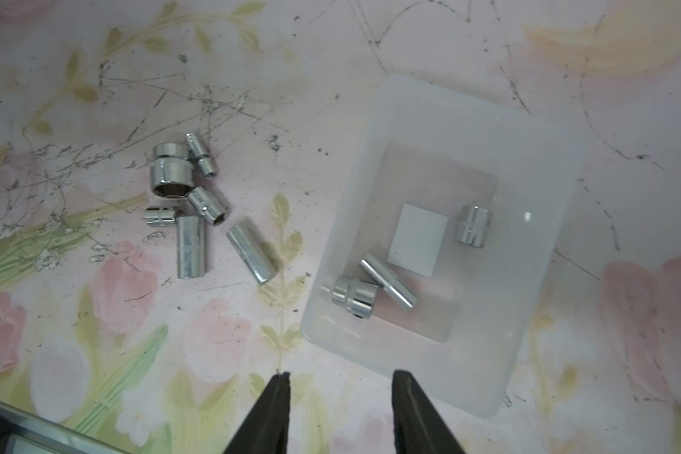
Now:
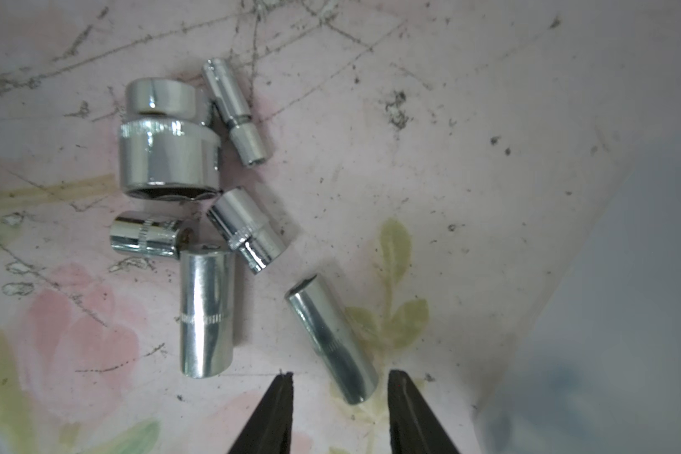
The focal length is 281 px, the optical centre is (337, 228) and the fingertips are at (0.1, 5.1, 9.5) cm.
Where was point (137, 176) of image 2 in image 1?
[156, 181]
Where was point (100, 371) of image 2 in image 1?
[136, 299]
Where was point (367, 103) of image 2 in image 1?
[261, 142]
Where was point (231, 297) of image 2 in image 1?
[201, 239]
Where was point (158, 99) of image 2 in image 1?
[165, 149]
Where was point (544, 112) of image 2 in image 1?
[339, 134]
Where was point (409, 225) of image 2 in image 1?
[286, 195]
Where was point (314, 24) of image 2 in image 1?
[234, 112]
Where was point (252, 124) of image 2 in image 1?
[208, 158]
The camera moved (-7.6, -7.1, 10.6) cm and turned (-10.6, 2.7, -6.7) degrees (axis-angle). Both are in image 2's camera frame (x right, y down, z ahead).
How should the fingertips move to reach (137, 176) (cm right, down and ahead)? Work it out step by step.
Same point in image 1: (156, 181)
Lens distortion: small
With the camera's turn undone = (156, 181) rotated by (10.6, -2.7, 6.7) degrees = (136, 99)
Shift in y = 99 - 176 = -77 px
Pixels from centre = 99 - 228 = -129 px
Depth = (focal length · move down - pixels from centre · move ahead) / shift = (281 · (-7.1) - (-129) · 10.6) / (-77) = (-1995.1 - (-1367.4)) / (-77) = -627.7 / (-77) = 8.2 cm
Right of the camera = (x - centre x) · depth / focal length = (137 - 337) · 8.2 / 281 = -5.8 cm
Down from the camera = (y - centre y) · depth / focal length = (176 - 228) · 8.2 / 281 = -1.5 cm
From the fingertips = (right, down, depth) - fingertips = (-5.8, -1.5, 8.2) - (0.1, 5.1, 9.5) = (-5.9, -6.6, -1.3) cm
Is that point where the fingertips would close? no
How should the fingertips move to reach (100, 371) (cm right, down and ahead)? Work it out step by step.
Same point in image 1: (136, 299)
Lens distortion: small
With the camera's turn undone = (136, 299) rotated by (10.6, -2.7, 6.7) degrees = (116, 222)
Shift in y = 222 - 371 = -149 px
Pixels from centre = 222 - 228 = -6 px
Depth = (focal length · move down - pixels from centre · move ahead) / shift = (281 · (-7.1) - (-6) · 10.6) / (-149) = (-1995.1 - (-63.6)) / (-149) = -1931.5 / (-149) = 13.0 cm
Right of the camera ≈ -11.0 cm
Down from the camera ≈ 6.2 cm
From the fingertips = (right, down, depth) - fingertips = (-11.0, 6.2, 13.0) - (0.1, 5.1, 9.5) = (-11.1, 1.1, 3.5) cm
Is that point where the fingertips would close? no
